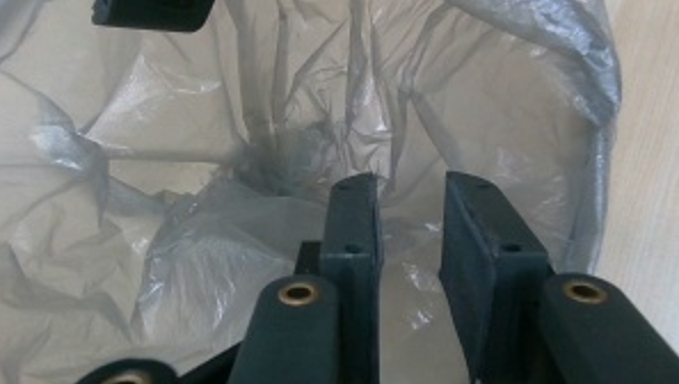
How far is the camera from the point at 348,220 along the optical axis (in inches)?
3.53

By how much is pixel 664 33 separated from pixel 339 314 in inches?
11.58

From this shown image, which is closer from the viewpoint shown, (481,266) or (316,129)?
(481,266)

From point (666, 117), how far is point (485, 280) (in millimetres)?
240

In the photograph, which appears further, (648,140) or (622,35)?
(622,35)

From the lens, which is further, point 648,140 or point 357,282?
point 648,140

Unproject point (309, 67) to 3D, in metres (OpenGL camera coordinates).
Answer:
(-0.015, 0.064, -0.253)

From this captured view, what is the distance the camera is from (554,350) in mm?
63

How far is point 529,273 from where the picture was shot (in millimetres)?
75

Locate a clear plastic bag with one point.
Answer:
(117, 170)

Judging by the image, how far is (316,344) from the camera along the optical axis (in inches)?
2.44

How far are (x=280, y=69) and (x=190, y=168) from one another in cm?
7.0

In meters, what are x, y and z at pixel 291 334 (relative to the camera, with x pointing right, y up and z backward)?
(-0.006, -0.018, -0.064)

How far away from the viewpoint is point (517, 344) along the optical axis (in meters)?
0.08

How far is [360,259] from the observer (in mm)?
77

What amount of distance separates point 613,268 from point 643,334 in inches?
7.92

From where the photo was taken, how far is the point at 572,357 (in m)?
0.06

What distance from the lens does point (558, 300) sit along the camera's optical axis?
67 mm
